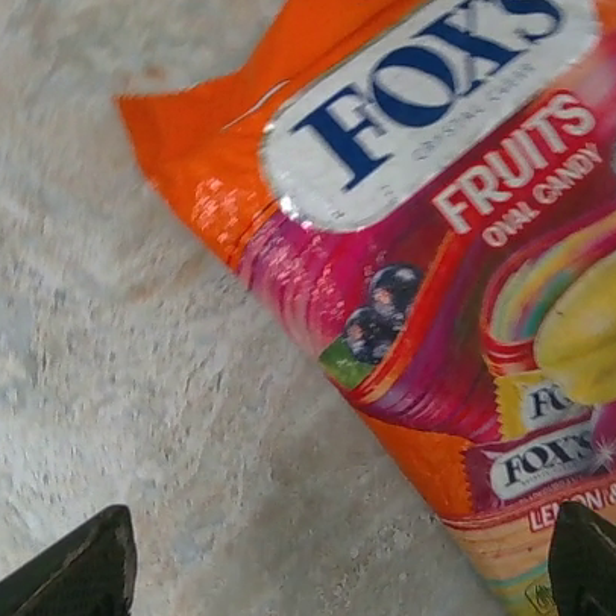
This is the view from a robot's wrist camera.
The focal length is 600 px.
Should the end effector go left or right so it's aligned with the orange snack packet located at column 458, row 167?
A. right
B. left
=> A. right
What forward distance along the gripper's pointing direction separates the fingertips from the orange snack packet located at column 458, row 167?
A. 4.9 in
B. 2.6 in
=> B. 2.6 in
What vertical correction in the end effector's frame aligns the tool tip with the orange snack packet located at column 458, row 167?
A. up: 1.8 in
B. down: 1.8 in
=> A. up: 1.8 in
